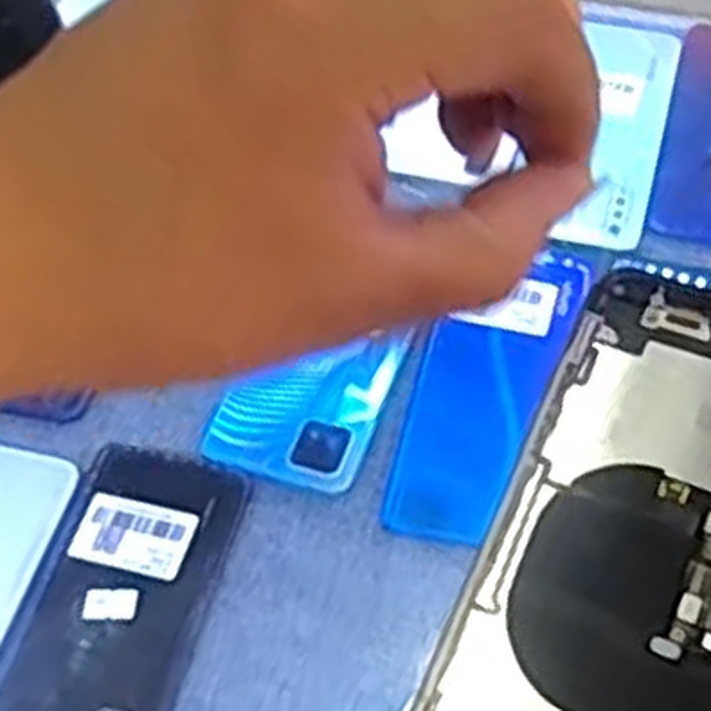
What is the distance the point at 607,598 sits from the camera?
244mm

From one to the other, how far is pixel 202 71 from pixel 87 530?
38.2 cm

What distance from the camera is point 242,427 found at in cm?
57.9

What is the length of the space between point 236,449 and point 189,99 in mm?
377

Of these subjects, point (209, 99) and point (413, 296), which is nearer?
point (209, 99)

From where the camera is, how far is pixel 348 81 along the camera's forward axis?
8.11 inches

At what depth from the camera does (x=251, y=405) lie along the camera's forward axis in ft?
1.919

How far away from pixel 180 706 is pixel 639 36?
16.73 inches

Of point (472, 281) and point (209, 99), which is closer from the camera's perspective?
point (209, 99)

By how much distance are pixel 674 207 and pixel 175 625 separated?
1.024 ft

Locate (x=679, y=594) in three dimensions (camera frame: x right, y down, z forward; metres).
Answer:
(0.064, 0.047, 0.241)

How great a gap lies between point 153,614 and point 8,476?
0.101 metres

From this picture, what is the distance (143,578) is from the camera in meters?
0.543

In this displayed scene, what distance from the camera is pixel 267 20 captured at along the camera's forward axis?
20.2 centimetres

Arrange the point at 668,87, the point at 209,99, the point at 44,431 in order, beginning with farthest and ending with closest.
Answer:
the point at 668,87 → the point at 44,431 → the point at 209,99

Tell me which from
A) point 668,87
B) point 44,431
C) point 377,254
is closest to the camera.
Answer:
point 377,254

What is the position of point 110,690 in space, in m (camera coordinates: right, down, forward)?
(-0.096, 0.133, 0.518)

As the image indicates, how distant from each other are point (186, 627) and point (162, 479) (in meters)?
0.070

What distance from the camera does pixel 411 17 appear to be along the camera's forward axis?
0.208m

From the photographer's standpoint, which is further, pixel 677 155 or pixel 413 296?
pixel 677 155

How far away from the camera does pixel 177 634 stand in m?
0.532

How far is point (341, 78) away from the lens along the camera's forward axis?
20.5cm

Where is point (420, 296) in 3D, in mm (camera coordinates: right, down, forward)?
(13, -12, 242)
